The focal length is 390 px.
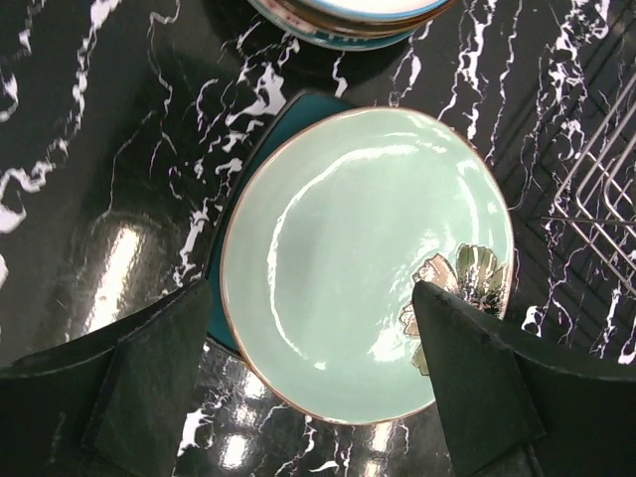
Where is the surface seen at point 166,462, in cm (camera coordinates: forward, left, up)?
(10.7, 4.3, -6.2)

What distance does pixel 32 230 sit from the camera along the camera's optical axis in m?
0.25

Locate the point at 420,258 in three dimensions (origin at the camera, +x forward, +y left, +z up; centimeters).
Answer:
(26.2, -6.9, -1.1)

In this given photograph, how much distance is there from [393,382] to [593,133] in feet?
1.10

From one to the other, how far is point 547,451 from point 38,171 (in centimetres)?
30.4

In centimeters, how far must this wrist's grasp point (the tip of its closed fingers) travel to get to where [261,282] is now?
8.0

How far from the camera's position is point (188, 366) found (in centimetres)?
12.4

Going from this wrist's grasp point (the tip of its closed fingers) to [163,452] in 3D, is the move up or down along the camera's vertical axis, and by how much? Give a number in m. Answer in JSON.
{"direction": "down", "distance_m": 0.038}

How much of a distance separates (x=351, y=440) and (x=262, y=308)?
16.4cm

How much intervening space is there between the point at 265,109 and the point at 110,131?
11.1cm

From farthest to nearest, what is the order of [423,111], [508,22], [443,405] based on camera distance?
[508,22]
[423,111]
[443,405]

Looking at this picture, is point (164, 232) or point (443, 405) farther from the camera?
point (164, 232)

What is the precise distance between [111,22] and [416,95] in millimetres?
240

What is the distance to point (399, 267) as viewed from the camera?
0.26m

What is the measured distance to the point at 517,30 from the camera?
1.198 ft

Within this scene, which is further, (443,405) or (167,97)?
(167,97)

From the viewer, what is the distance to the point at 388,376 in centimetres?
26.0

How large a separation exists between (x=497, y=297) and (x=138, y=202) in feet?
0.85

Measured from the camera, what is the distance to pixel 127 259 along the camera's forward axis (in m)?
0.27

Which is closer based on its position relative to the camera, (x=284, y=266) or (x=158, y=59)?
(x=284, y=266)

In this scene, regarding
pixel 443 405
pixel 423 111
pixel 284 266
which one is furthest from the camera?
pixel 423 111

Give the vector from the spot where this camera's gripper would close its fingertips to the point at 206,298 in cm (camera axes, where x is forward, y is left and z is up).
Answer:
(-0.4, 4.0, -0.2)

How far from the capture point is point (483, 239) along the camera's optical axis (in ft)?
0.87

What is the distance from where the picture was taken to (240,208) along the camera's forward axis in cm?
21.0

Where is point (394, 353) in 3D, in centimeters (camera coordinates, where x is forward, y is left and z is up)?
(26.3, -5.1, -7.5)

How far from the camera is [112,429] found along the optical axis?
0.08 meters

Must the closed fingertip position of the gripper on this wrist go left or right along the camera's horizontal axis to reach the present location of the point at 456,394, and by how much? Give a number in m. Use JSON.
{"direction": "right", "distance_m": 0.041}
